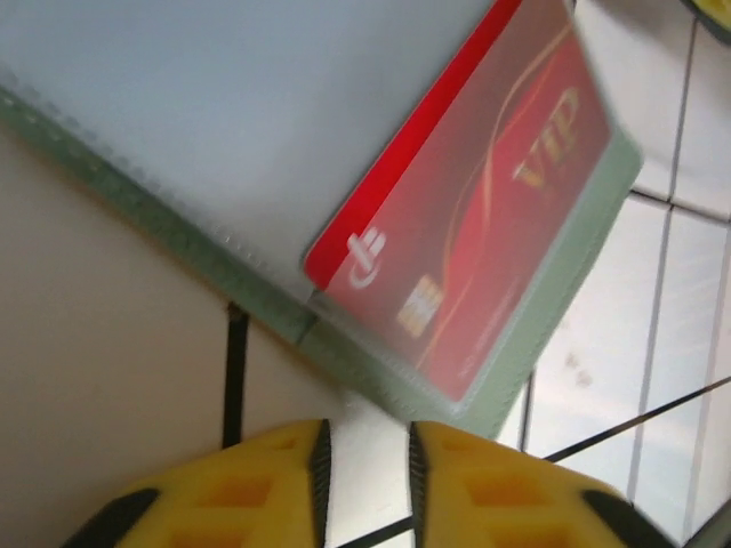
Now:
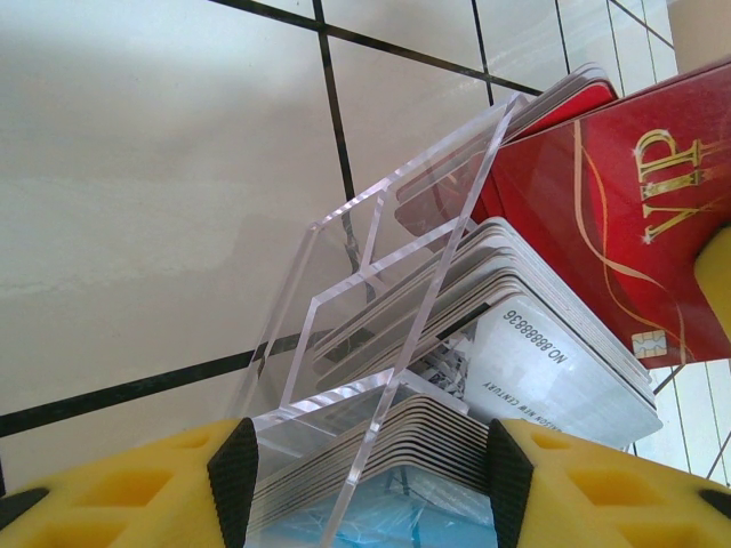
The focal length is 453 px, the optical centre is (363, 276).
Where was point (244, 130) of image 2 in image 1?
out of view
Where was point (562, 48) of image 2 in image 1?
out of view
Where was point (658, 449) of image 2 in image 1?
out of view
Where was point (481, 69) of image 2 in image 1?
out of view
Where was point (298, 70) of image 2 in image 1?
out of view
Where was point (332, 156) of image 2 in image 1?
out of view
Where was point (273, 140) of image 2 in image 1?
out of view
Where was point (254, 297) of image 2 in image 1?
out of view
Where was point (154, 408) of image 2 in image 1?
out of view
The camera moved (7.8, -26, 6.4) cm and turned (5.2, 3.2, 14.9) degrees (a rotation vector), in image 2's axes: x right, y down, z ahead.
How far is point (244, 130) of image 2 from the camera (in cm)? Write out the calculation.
Match in image 1: out of view, so can't triangulate
Depth by eye ≈ 12.6 cm
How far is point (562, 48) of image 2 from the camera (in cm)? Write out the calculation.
Match in image 1: out of view, so can't triangulate
Depth by eye ≈ 28.0 cm
